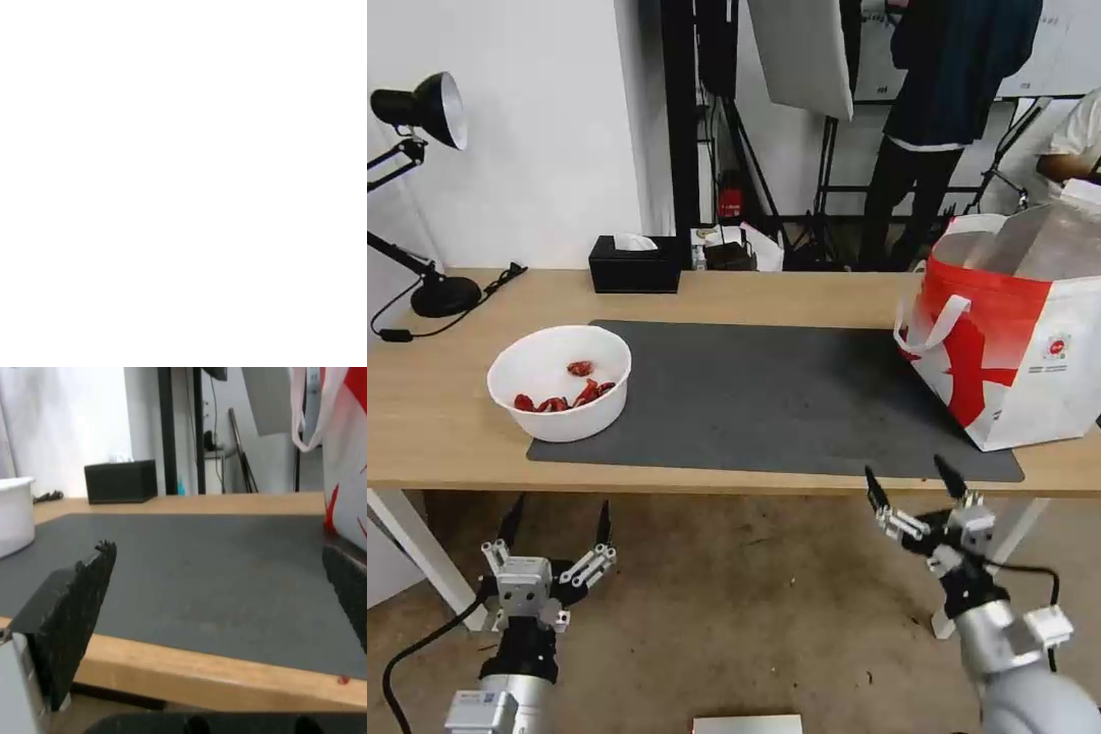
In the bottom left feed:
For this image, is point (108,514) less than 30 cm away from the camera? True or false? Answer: false
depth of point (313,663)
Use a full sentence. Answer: In camera coordinates, point (313,663) has a depth of 20.2 cm.
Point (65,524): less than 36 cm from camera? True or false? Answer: false
